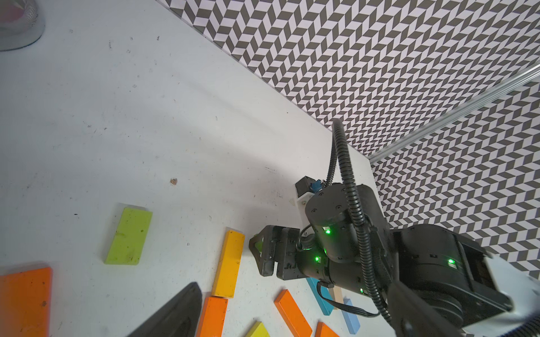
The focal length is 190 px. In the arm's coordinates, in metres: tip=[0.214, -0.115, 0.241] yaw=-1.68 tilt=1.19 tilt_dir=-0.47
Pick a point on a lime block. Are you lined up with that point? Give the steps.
Lime block: pixel (128, 236)
Where the gripper would land, going straight down: (166, 302)
Error right in the picture ~ -0.062 m
Error up in the picture ~ 0.061 m
Picture right, in the arm's axes = (cos(yaw), sin(yaw)) = (cos(-1.68), sin(-1.68)) = (-0.109, -0.994)
Picture up, in the arm's axes = (-sin(yaw), cos(yaw)) = (0.994, -0.109)
Move = error right * picture right + error up * picture up = -0.062 * (-0.109, -0.994) + 0.061 * (0.994, -0.109) = (0.067, 0.055) m
Goal = tip + move = (0.214, -0.115) + (0.067, 0.055) = (0.281, -0.060) m
Length of the move = sqrt(0.067**2 + 0.055**2) = 0.087 m
Lined up (within 0.02 m)? 0.087 >= 0.02, so no
